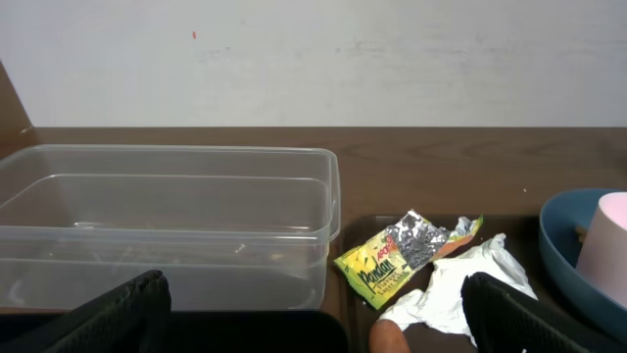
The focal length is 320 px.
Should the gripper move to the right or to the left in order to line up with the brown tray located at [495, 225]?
Right.
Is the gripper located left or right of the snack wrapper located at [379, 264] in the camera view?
Left.
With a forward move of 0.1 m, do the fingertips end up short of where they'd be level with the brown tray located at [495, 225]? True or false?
True.
